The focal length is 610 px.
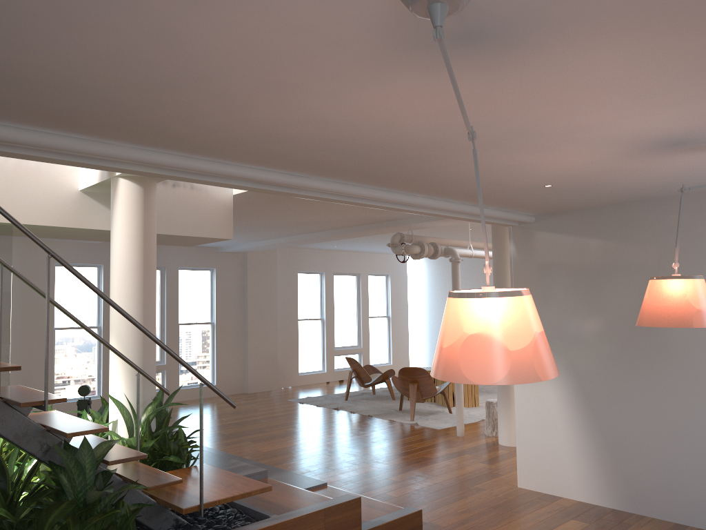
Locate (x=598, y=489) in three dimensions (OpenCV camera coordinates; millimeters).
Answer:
(1923, 1761, 4798)

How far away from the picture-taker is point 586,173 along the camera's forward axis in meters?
3.61

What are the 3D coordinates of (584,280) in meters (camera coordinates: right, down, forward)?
(1.87, 0.13, 4.93)

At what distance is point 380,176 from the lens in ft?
11.8

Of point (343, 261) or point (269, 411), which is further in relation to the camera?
point (343, 261)

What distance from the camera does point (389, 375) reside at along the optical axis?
1031 cm

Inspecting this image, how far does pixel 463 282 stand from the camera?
46.8 ft

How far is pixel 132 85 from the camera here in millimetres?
2069

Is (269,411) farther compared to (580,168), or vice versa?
(269,411)

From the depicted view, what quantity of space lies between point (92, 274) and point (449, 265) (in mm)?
8050

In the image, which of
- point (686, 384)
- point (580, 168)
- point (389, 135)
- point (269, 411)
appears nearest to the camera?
point (389, 135)

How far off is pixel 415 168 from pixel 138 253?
224 centimetres

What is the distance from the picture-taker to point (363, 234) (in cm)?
884

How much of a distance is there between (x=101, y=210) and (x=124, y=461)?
270cm

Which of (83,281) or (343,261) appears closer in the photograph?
(83,281)

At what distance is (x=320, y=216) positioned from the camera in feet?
24.8

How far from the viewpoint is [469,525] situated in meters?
4.41

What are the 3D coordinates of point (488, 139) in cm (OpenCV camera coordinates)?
(63, -58, 283)

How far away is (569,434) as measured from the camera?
4980mm

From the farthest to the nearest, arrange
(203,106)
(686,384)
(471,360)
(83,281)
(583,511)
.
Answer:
(583,511) → (686,384) → (83,281) → (203,106) → (471,360)

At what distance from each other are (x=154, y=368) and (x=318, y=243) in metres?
7.34

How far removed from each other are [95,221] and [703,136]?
439 cm

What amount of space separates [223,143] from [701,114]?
2.05m
